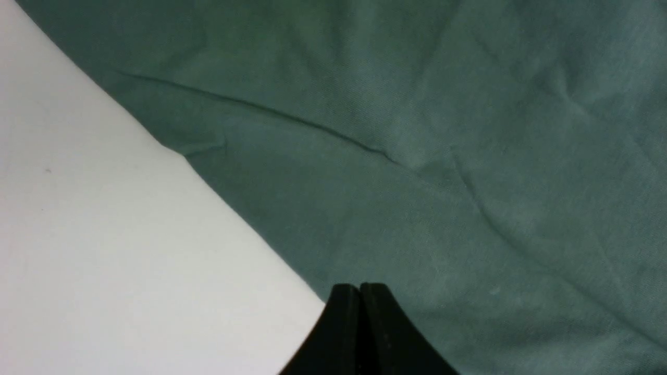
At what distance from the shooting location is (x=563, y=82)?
0.192 meters

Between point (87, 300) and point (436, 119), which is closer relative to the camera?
point (436, 119)

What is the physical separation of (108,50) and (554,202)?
240mm

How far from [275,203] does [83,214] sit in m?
0.118

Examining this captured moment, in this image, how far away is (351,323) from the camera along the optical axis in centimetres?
9.3

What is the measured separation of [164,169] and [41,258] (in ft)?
0.320

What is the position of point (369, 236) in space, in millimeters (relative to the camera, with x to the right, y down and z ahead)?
(12, 18, 214)

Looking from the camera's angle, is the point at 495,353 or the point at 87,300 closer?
the point at 495,353

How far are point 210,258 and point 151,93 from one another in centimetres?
9.3

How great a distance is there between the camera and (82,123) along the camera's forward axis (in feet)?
0.869

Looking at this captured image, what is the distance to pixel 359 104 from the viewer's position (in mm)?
215

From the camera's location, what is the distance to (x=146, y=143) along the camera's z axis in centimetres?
25.3

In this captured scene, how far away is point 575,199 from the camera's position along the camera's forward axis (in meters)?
0.191

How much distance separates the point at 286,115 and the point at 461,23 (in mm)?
89

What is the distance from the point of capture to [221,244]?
0.241m

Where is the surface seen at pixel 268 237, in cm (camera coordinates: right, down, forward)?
(-3.7, 2.0, 23.2)

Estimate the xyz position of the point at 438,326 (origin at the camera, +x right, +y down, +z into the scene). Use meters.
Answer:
(0.041, 0.057, 0.206)

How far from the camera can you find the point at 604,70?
187 mm

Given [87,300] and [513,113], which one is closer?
[513,113]

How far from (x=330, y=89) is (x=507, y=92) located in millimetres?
78

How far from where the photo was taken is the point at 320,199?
22.1 centimetres
